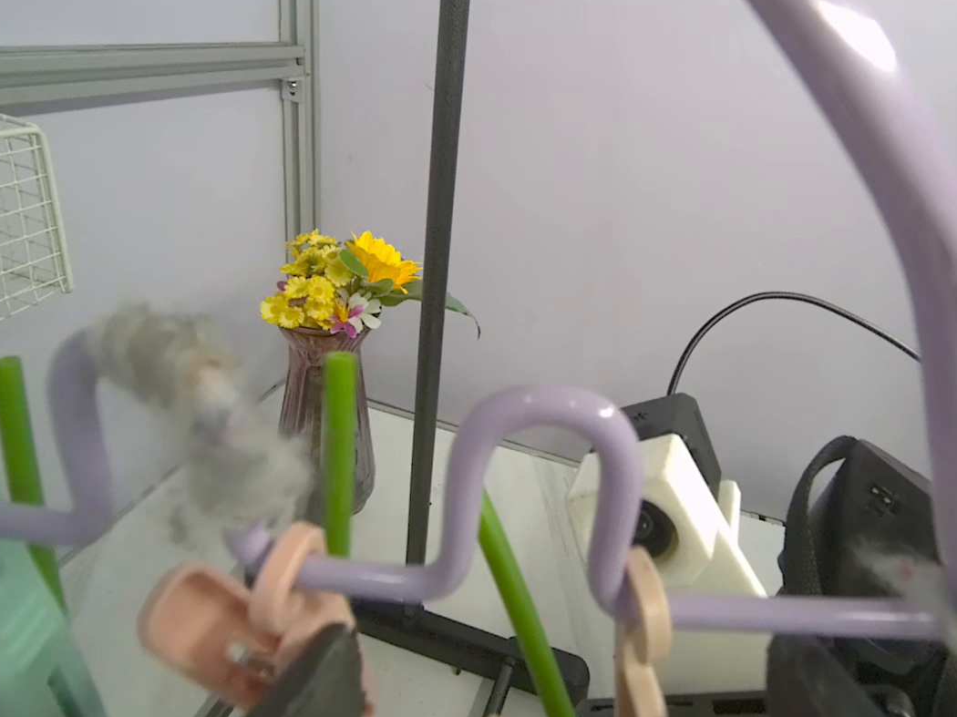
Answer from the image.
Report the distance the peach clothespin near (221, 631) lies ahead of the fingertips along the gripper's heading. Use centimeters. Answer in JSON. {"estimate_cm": 0.6}
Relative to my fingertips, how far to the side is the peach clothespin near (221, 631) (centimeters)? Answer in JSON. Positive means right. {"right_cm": -5.8}
